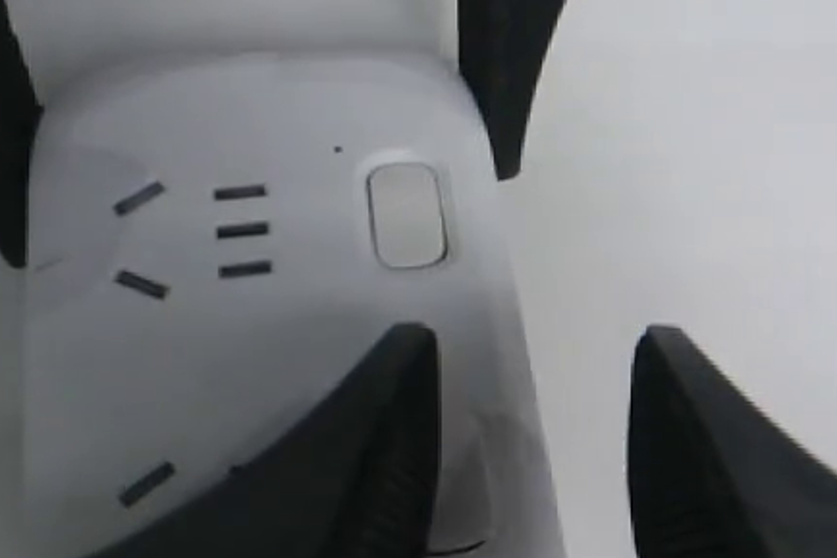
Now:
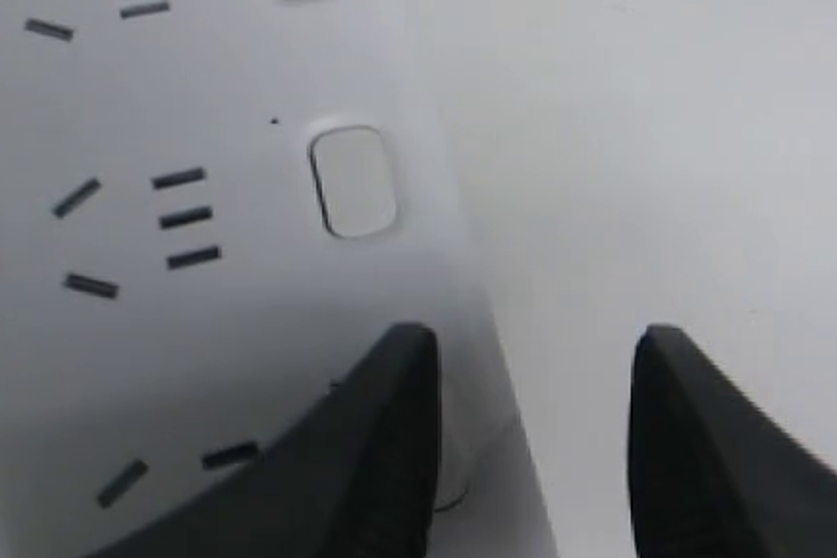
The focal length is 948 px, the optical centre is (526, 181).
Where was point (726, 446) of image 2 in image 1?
on the gripper
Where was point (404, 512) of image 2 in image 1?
on the gripper
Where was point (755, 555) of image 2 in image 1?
on the gripper
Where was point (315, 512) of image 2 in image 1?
on the gripper
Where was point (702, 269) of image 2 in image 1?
out of view
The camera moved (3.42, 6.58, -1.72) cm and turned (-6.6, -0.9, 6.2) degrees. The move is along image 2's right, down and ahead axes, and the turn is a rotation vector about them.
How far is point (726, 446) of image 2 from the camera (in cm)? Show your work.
In image 1: it moves with the camera, so can't triangulate
Depth by eye ≈ 8.6 cm
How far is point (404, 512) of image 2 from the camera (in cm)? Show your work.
In image 1: it moves with the camera, so can't triangulate
Depth by eye ≈ 9.5 cm
